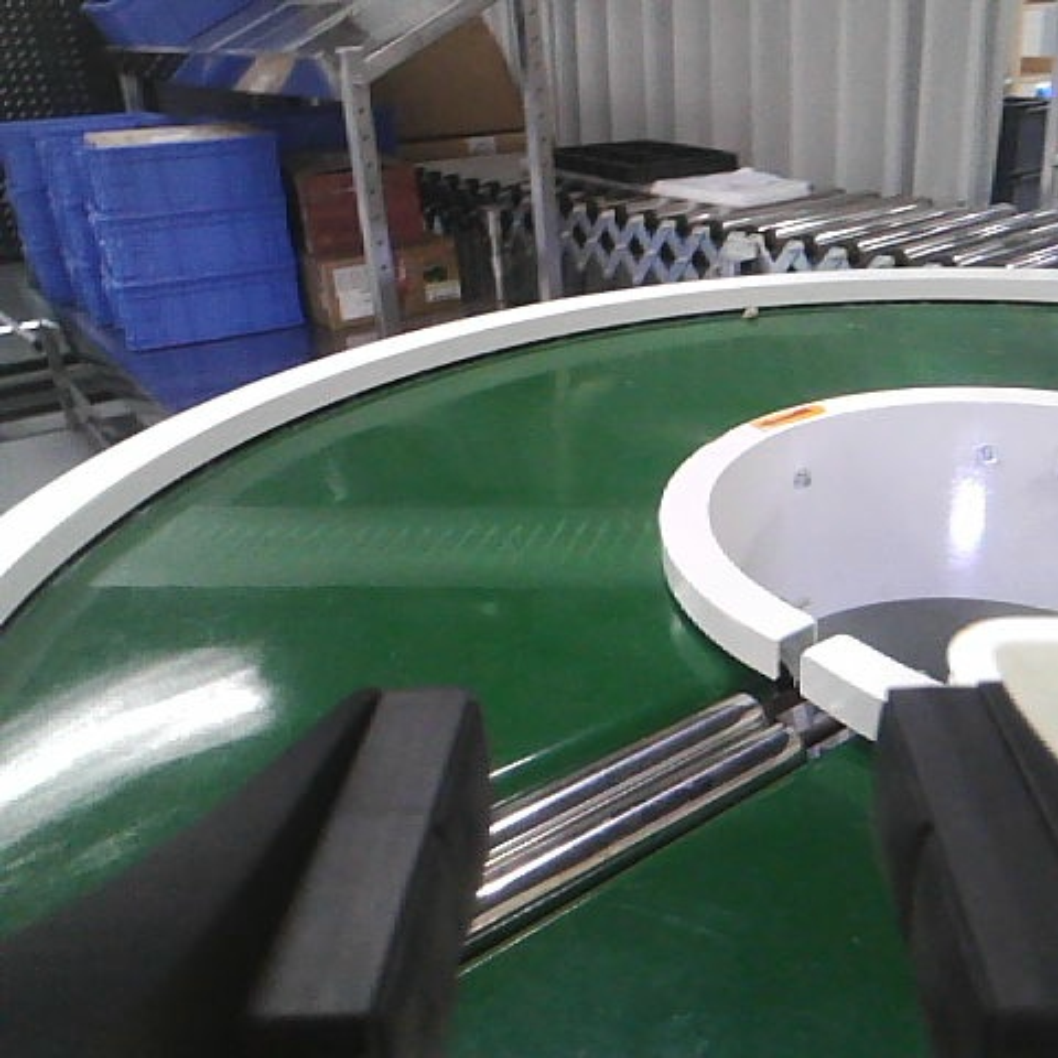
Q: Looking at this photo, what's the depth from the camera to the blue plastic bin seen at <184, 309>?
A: Around 2.922 m
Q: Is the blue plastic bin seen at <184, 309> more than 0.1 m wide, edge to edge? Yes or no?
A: Yes
